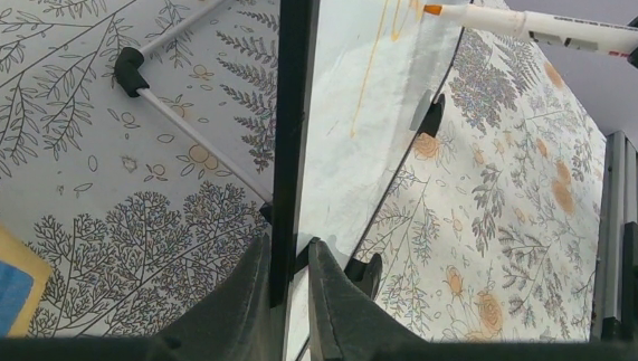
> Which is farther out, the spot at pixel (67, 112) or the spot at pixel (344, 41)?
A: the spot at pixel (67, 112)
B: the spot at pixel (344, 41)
A
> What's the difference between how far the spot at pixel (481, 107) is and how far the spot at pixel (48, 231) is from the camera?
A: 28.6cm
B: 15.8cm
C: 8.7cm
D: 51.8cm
A
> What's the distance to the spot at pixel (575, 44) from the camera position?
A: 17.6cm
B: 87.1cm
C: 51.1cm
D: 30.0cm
A
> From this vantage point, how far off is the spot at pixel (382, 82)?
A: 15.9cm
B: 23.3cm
A
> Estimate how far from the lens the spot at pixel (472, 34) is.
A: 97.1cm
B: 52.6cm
B
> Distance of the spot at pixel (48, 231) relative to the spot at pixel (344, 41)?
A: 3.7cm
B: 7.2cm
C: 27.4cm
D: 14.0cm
D
